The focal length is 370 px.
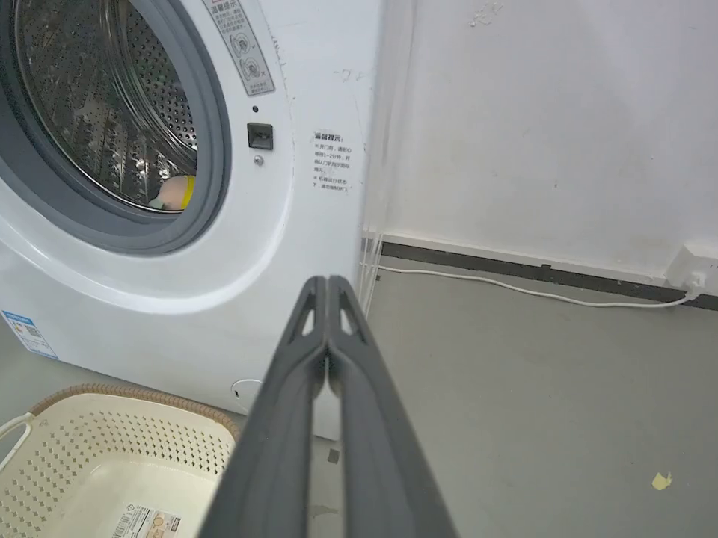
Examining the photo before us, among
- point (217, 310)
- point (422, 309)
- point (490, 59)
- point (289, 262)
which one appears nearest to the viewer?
point (289, 262)

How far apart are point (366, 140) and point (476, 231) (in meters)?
0.677

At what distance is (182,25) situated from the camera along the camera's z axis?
265 millimetres

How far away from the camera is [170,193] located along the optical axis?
551mm

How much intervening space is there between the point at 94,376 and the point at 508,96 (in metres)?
0.953

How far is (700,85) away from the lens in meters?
0.675

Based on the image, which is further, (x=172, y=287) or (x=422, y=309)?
(x=422, y=309)

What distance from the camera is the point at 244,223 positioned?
36.8cm

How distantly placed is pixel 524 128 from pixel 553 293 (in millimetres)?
395

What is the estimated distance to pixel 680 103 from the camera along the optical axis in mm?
697

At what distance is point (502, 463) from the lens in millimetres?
600

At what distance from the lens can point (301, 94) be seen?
26.5 cm

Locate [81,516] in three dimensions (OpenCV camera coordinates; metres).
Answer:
(-0.389, 0.351, 0.460)

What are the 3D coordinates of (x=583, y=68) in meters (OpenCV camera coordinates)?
(0.404, -0.363, 0.684)

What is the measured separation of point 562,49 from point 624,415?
0.662 m

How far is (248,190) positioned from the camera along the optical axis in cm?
34.5

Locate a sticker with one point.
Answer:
(148, 521)
